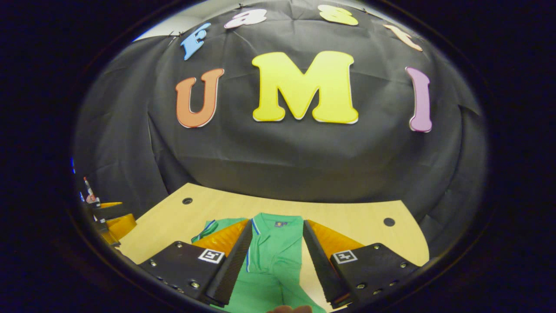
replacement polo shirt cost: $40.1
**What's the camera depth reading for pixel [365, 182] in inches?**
17.6 inches

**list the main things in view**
A green shirt on a light wood table, gripper fingers, and colourful letters on a black cloth backdrop.

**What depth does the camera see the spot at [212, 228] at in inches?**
14.5 inches

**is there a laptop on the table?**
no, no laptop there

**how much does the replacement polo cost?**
$40.1

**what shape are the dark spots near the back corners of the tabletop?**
round

